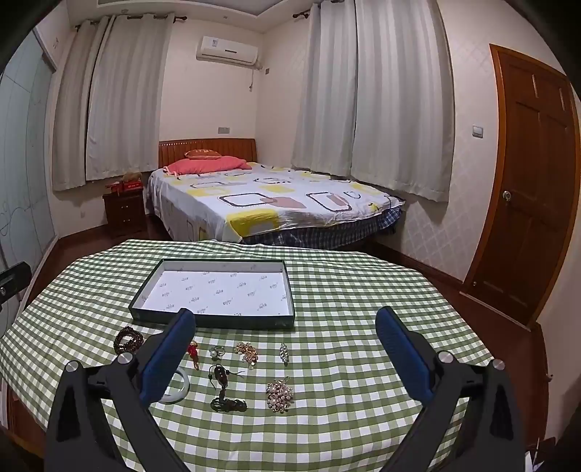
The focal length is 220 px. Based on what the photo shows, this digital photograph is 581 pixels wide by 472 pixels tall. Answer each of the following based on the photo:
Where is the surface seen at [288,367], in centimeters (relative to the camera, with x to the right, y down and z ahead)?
(0.7, 18.9, 31.9)

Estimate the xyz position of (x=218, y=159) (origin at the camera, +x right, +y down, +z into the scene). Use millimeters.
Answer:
(-726, -987, 2266)

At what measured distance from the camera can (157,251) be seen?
0.638 meters

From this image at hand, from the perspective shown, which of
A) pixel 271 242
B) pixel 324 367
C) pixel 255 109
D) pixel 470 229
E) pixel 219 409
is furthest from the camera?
pixel 255 109

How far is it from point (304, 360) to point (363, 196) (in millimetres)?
1349

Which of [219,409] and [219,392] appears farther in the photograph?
[219,392]

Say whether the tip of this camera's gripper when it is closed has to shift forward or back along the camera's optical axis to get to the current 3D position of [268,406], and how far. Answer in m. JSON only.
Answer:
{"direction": "forward", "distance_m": 0.125}

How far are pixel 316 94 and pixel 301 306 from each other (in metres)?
2.231

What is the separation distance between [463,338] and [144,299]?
725 millimetres

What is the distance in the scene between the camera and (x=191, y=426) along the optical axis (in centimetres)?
20.5

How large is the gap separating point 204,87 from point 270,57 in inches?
40.44

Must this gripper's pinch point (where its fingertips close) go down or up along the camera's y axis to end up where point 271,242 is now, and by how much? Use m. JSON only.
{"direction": "up", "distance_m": 0.061}

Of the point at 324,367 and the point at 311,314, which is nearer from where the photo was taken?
the point at 324,367

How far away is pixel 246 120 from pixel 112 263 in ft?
9.506

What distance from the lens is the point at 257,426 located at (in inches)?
8.62

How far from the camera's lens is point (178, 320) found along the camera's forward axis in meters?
0.091

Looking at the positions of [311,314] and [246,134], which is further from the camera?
[246,134]

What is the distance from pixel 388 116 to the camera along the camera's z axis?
1.383 m

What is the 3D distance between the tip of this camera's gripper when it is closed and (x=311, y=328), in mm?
303

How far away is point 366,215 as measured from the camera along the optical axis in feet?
4.262

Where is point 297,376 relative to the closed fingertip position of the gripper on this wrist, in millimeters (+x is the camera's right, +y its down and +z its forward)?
(21, 160, 174)

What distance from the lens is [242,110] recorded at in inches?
104.58

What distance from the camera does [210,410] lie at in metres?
0.235

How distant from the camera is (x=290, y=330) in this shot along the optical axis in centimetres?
39.6

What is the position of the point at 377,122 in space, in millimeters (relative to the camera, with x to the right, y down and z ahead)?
(767, -1042, 1503)

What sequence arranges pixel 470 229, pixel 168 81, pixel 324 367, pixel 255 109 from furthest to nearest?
1. pixel 255 109
2. pixel 168 81
3. pixel 470 229
4. pixel 324 367

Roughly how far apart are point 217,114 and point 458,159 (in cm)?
275.3
